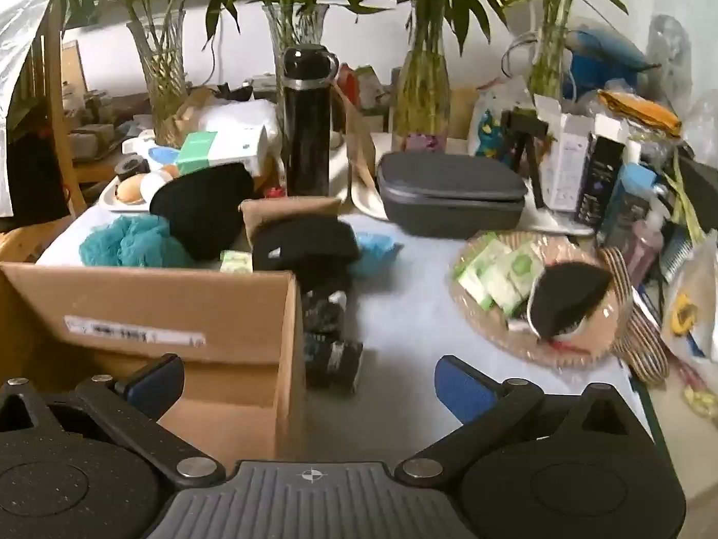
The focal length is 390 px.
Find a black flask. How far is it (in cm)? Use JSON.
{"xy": [312, 69], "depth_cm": 44.9}
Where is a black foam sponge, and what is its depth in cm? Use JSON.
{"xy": [568, 292], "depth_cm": 38.0}
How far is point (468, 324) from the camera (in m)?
0.415
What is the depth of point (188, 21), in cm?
102.5
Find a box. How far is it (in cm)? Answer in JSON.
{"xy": [52, 326], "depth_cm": 28.4}
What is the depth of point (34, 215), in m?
0.670
